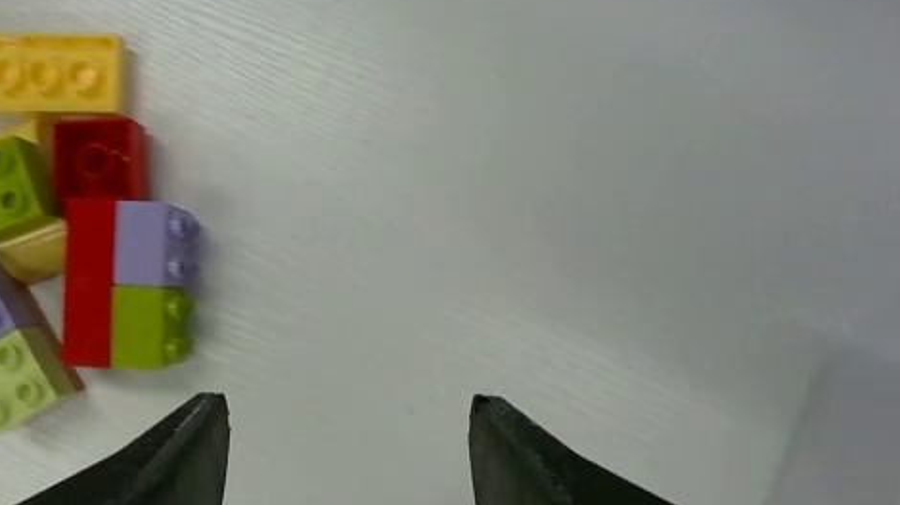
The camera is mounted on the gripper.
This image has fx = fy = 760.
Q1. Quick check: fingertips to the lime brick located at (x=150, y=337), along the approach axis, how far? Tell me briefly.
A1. Close to 93 mm.

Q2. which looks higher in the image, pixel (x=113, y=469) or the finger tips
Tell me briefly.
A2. The finger tips are higher in the image.

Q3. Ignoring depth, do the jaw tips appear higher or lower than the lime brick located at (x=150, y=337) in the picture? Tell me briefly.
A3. In the picture, the jaw tips appear lower than the lime brick located at (x=150, y=337).

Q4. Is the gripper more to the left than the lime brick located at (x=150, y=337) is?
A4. no

